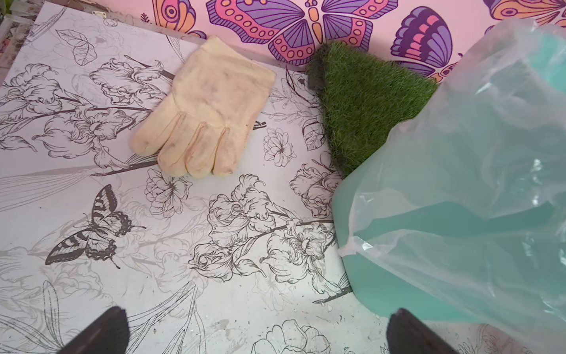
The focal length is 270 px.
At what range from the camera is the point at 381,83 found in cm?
51.9

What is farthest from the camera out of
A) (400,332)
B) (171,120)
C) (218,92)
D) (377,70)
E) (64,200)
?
(377,70)

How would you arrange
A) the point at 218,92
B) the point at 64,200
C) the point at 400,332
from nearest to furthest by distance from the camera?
the point at 400,332
the point at 64,200
the point at 218,92

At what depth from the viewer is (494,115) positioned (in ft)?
0.53

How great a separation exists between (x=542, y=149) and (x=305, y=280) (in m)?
0.27

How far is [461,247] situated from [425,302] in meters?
0.11

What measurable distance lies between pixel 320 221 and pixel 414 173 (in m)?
0.18

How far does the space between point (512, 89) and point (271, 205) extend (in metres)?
0.27

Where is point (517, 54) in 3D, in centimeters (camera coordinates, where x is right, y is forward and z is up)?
(14.8, 18.3, 7.3)

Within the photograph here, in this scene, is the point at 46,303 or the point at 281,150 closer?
the point at 46,303

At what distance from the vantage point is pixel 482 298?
0.19m

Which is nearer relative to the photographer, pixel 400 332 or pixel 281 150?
pixel 400 332

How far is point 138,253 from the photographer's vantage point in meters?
0.28

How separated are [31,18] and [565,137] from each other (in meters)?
0.56

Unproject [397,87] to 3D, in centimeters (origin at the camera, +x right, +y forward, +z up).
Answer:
(21.7, 53.3, 16.2)

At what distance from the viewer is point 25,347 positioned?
214mm

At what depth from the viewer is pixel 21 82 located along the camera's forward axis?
0.968ft

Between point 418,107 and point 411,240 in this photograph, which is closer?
point 411,240

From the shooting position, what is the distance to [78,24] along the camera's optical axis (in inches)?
14.13

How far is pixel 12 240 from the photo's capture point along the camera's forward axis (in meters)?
0.24

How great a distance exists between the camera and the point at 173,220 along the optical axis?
30.7 centimetres

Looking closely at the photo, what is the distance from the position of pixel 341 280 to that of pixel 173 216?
0.764 ft

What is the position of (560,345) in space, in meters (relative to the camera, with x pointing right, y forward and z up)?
(0.166, 0.179, -0.095)
